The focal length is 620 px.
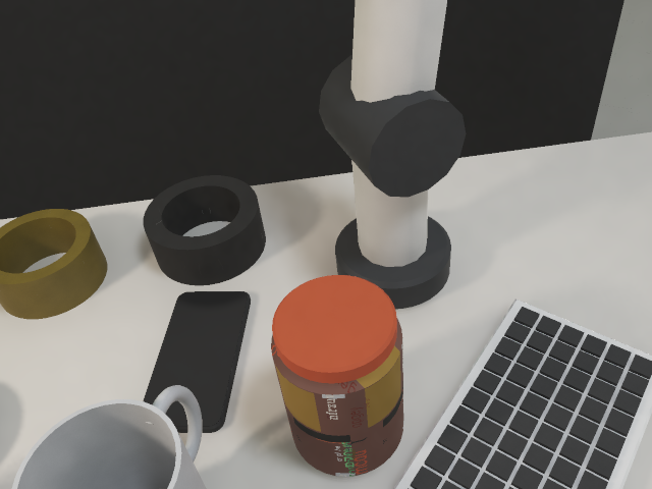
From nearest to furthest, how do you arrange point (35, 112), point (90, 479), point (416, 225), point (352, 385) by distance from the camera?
point (352, 385) → point (90, 479) → point (416, 225) → point (35, 112)

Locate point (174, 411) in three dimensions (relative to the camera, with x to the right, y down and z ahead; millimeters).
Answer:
(-118, 131, 492)

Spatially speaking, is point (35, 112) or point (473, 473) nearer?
point (473, 473)

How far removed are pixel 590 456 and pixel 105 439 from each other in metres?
0.33

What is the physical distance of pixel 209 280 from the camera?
0.60 meters

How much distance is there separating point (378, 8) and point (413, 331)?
0.27 m

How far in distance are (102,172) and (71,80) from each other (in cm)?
17.0

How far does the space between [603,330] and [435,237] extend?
165 millimetres

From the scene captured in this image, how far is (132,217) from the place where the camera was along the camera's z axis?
0.69m

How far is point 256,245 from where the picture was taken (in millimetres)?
609

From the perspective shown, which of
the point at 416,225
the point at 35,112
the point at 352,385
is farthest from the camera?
the point at 35,112

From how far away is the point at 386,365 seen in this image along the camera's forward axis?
378 millimetres

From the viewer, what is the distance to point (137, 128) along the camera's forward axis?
1015 mm

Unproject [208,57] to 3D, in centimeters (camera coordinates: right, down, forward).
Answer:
(-17.7, -28.2, 94.5)

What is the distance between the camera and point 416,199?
1.642 feet

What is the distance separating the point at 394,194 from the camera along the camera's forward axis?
46.7cm

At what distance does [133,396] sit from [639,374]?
0.40 meters

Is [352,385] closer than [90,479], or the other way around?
[352,385]

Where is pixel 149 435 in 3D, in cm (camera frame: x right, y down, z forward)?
(-11.2, 12.1, 39.9)

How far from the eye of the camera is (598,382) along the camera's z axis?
462mm

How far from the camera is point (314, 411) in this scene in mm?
387

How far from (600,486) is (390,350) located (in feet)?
0.58

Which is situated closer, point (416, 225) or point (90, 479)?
point (90, 479)
